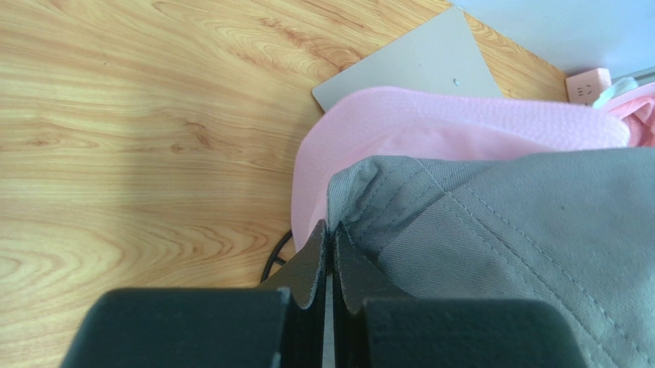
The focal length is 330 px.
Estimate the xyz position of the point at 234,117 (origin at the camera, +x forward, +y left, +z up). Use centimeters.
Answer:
(26.5, 7.8, 5.6)

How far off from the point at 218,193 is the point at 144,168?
2.08 inches

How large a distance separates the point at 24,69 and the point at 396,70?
31.7 centimetres

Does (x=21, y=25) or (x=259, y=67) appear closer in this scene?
(x=21, y=25)

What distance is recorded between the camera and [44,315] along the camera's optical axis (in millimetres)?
187

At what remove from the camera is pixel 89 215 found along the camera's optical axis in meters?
0.205

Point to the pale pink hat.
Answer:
(431, 123)

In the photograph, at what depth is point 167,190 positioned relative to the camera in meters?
0.231

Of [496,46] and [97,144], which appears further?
[496,46]

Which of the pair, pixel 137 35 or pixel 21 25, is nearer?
pixel 21 25

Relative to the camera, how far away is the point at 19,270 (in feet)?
0.603

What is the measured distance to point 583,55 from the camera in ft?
1.991

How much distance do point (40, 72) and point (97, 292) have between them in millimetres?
138

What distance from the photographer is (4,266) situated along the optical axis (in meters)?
0.181

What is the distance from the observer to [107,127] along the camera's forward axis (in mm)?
215

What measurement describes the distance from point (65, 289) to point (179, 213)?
76 mm

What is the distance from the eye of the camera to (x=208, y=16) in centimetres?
26.2

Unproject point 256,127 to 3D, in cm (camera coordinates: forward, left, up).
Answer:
(27.5, 6.3, 5.0)
